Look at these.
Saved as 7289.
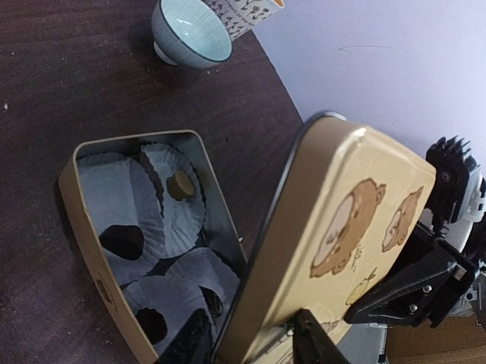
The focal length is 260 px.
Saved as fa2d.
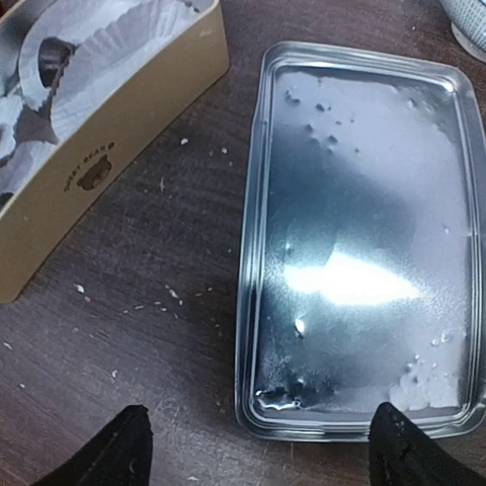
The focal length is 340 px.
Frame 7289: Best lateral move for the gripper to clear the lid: left.
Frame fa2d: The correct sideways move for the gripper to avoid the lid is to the left.
